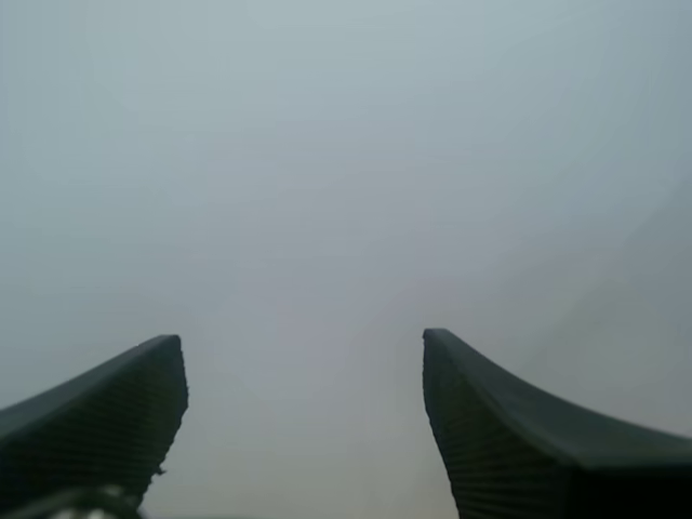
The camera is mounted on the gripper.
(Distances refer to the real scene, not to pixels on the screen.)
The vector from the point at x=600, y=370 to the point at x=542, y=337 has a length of 4.1 inches.
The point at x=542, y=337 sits 17.0 inches from the camera.
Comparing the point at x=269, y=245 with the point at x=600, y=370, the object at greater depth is the point at x=600, y=370.
